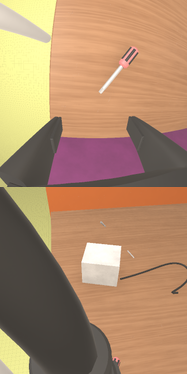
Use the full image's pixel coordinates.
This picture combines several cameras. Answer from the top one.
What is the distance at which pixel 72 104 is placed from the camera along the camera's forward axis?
0.204 m

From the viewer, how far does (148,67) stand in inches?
7.94

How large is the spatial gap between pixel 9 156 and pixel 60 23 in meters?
2.109

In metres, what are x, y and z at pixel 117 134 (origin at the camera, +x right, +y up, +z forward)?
(0.057, -0.095, 0.246)

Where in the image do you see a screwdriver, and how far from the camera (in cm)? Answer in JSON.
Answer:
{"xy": [122, 64], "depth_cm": 17.6}

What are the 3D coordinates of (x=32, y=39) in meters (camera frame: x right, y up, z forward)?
(-0.557, 0.509, 0.867)

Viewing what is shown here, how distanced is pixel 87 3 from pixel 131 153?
1.108 feet

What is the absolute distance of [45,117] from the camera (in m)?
1.145

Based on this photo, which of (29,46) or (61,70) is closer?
(61,70)

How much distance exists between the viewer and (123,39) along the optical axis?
17.8 cm

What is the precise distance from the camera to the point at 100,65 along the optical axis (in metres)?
0.188

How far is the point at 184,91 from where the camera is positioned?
0.240 m

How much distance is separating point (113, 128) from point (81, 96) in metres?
0.104

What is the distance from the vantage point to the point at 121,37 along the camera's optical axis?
176mm

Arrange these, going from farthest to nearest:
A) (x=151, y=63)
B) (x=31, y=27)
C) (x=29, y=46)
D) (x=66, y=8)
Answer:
1. (x=29, y=46)
2. (x=31, y=27)
3. (x=151, y=63)
4. (x=66, y=8)

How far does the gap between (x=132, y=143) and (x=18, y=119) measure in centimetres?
129.6

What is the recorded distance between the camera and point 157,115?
246mm

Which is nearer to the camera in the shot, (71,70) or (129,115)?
(71,70)
